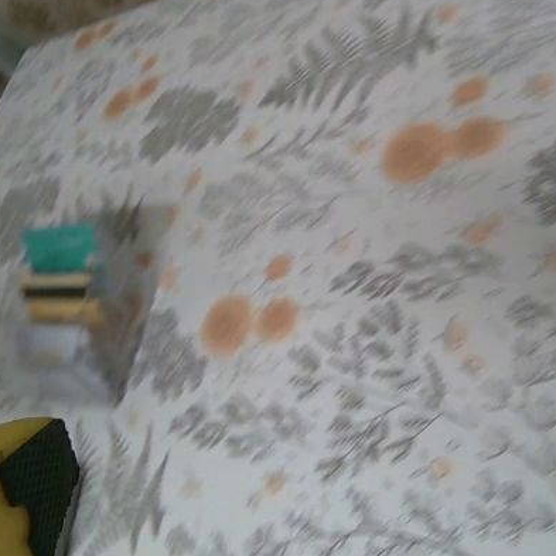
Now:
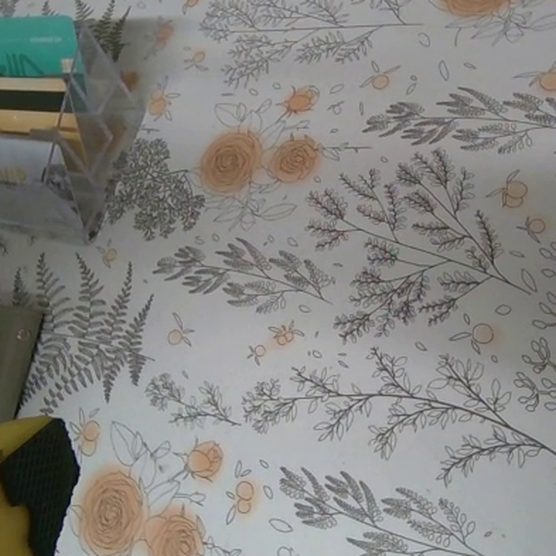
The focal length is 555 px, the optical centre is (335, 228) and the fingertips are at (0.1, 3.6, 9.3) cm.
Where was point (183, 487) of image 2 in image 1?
out of view
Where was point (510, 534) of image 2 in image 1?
out of view
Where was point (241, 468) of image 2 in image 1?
out of view
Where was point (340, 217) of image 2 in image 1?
[315, 369]
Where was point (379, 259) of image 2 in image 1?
[349, 405]
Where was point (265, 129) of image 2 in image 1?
[251, 295]
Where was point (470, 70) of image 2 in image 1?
[411, 228]
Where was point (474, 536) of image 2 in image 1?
out of view
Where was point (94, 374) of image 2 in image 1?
[121, 531]
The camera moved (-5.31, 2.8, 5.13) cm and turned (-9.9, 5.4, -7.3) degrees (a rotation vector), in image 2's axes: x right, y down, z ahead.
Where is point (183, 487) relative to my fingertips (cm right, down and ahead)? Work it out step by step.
Match in image 1: out of view, so can't triangulate
Estimated depth ~ 26.4 cm
Right of the camera = (x - centre x) * depth / focal length = (183 - 335) * 26.4 / 555 = -7.2 cm
Down from the camera = (y - centre y) * depth / focal length = (487 - 228) * 26.4 / 555 = 12.3 cm
Offset = (right, down, depth) - fingertips = (-7.2, 12.3, 26.4) - (0.1, 3.6, 9.3) = (-7.3, 8.7, 17.1) cm
Would closing now pinch that exact spot? no
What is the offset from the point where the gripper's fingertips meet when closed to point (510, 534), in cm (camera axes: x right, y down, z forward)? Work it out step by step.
Match in image 1: out of view, so can't triangulate
Estimated depth ~ 21.2 cm
Right of the camera ~ 6.8 cm
Down from the camera ~ 11.8 cm
Offset = (right, down, depth) - fingertips = (6.8, 11.8, 21.2) - (0.1, 3.6, 9.3) = (6.7, 8.2, 11.9) cm
Would closing now pinch that exact spot? no
